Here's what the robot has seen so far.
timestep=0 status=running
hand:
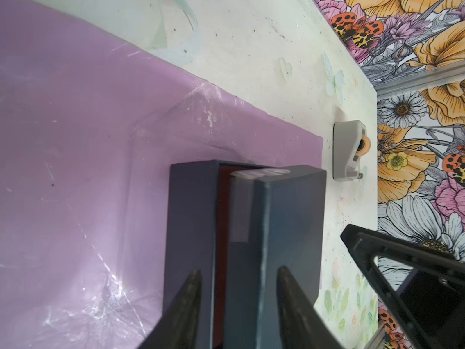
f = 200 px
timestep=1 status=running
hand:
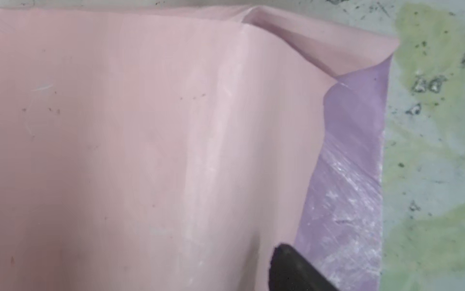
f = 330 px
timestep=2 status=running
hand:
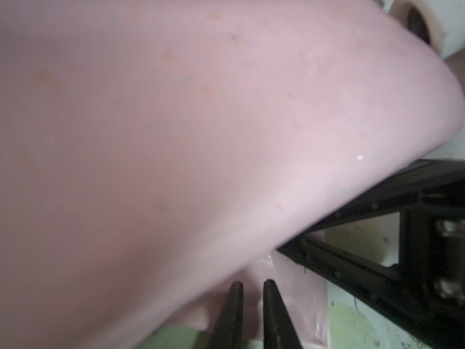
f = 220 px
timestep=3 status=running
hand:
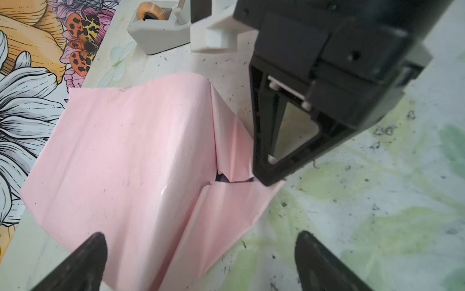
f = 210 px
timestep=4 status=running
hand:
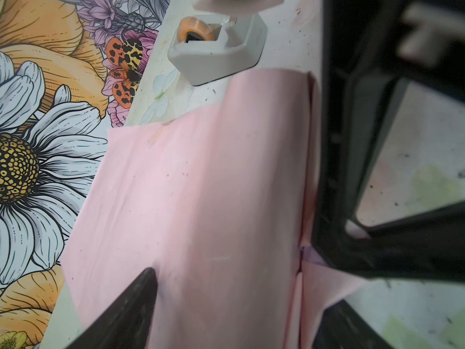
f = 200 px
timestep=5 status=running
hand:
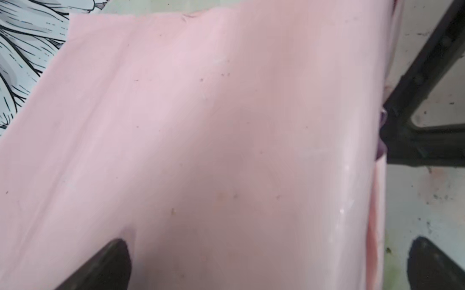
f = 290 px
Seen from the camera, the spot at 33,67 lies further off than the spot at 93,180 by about 255 mm.
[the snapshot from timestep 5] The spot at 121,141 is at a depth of 142 mm.
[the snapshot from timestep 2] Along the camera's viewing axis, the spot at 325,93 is 50 mm out.
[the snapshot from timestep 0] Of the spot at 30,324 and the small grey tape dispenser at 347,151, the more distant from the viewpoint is the small grey tape dispenser at 347,151.
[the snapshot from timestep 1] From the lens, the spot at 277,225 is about 133 mm away.
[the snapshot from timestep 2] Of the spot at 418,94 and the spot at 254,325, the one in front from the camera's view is the spot at 418,94.
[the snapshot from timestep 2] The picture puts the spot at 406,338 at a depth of 119 mm.
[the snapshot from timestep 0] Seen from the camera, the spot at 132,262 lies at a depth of 166 mm.
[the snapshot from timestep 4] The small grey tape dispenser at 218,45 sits 211 mm from the camera.
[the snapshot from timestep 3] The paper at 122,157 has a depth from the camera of 142 mm.
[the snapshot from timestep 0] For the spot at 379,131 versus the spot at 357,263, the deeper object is the spot at 379,131.
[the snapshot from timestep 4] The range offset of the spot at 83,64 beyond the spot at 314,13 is 195 mm.
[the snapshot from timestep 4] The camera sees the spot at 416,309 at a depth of 96 mm.
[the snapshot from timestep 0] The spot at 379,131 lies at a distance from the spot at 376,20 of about 372 mm.
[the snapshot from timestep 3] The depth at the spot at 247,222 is 173 mm.
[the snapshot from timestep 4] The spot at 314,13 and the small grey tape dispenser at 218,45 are 100 mm apart.
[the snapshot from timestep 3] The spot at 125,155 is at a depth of 142 mm.
